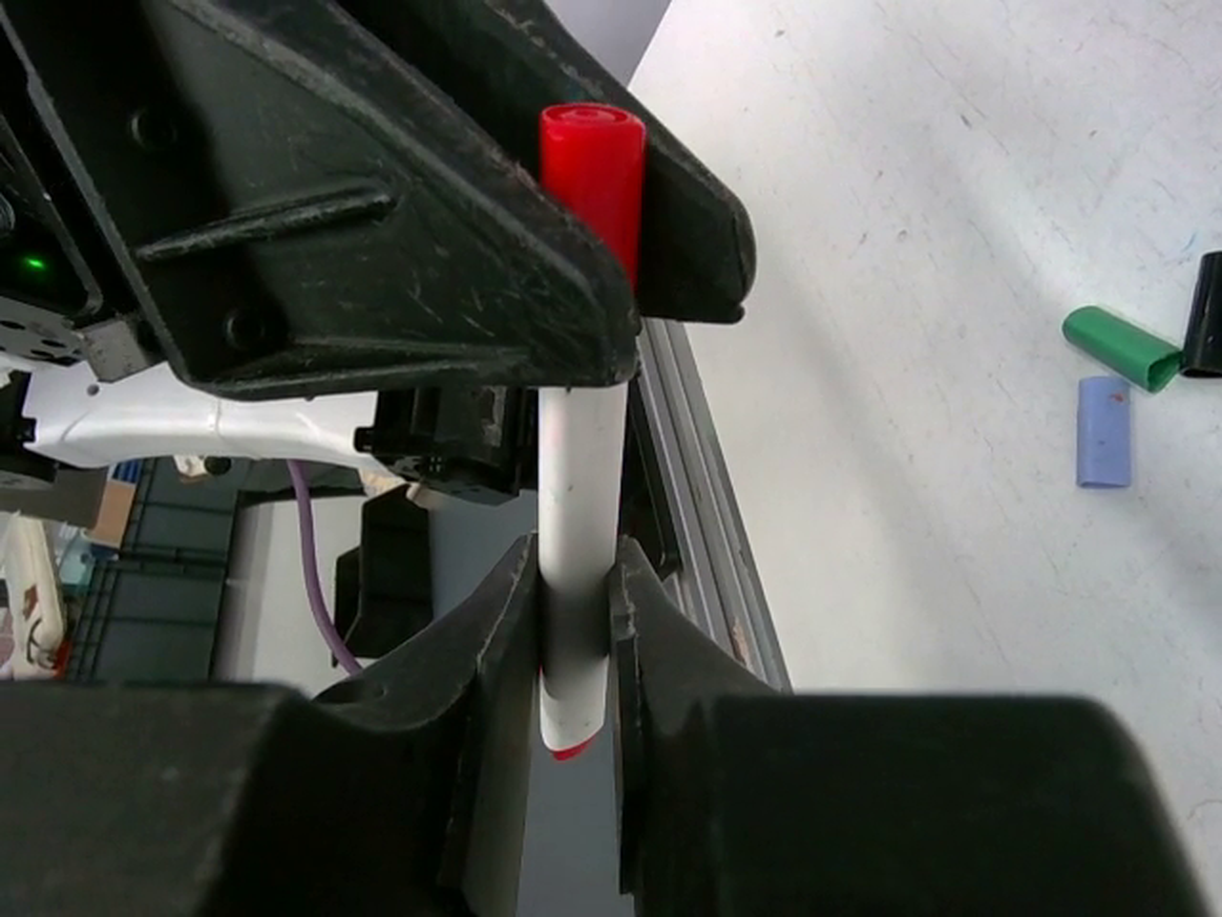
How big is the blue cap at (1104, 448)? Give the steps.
Actual size ≈ 3.1 cm
Edge pixels: (1104, 377), (1104, 488)
Size in the image = 488 - 377 = 111 px
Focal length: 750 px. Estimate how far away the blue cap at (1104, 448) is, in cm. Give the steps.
Depth = focal length × actual size / size in the image = 750 × 3.1 / 111 = 20.9 cm
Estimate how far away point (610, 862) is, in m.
0.413
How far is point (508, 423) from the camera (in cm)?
40.5
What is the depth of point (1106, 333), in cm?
20.7
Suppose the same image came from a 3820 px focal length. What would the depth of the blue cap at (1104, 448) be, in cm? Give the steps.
Depth = focal length × actual size / size in the image = 3820 × 3.1 / 111 = 106.7 cm
